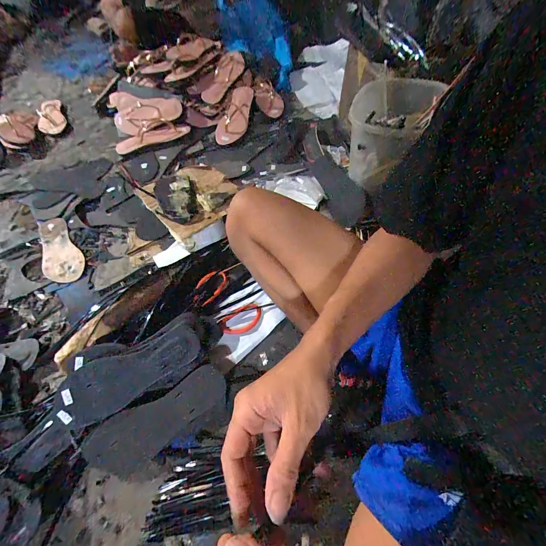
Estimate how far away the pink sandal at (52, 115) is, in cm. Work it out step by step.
Edges: (53, 99), (53, 135)
Real span: about 12.6 cm
Span in the image = 135 - 99 = 36 px
Focal length: about 280 px
Distance = focal length * real span / span in the image = 280 * 12.6 / 36 = 98.0 cm
